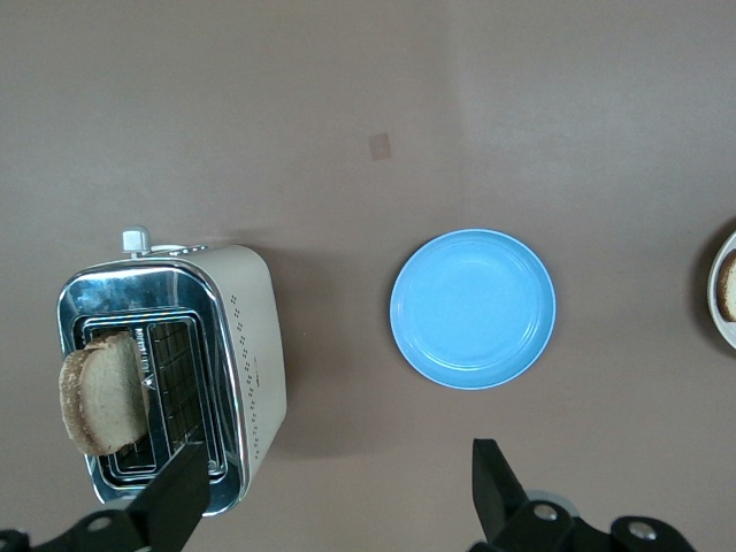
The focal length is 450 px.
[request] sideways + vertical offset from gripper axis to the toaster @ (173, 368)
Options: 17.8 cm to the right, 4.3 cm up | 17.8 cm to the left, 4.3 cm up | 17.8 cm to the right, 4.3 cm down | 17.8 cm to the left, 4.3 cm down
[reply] 17.8 cm to the left, 4.3 cm down
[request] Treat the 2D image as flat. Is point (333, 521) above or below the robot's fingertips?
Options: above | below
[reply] below
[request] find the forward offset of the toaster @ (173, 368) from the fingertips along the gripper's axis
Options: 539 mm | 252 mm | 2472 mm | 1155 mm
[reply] 252 mm
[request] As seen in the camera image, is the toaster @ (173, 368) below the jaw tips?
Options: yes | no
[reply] no
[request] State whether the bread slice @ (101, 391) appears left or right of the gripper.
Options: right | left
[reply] left
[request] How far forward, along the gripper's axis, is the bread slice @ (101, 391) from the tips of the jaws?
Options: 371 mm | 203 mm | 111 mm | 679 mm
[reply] 203 mm
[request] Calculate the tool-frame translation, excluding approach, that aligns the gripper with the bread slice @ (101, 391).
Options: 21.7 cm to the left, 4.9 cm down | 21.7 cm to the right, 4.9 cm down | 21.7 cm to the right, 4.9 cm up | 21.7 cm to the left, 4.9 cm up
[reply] 21.7 cm to the left, 4.9 cm down
